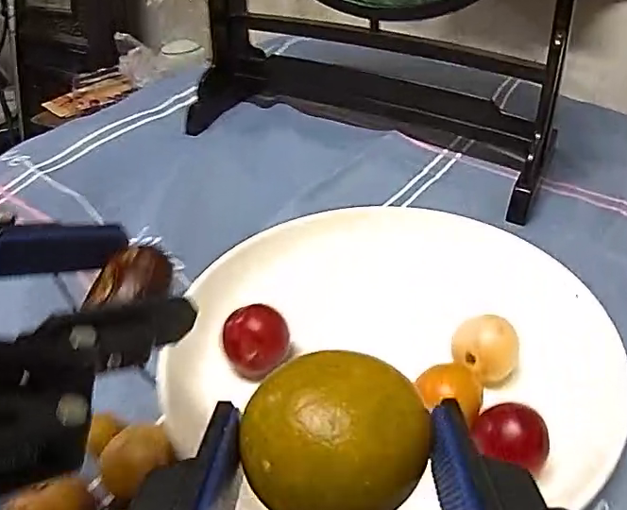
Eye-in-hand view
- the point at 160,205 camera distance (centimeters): 46.7
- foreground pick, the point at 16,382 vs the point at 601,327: point at 16,382
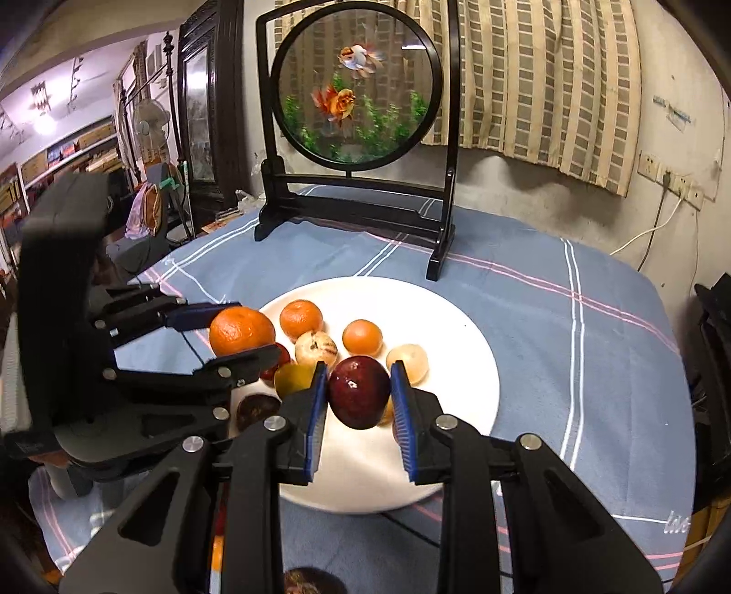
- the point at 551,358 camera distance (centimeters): 25.0
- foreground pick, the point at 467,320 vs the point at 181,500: point at 181,500
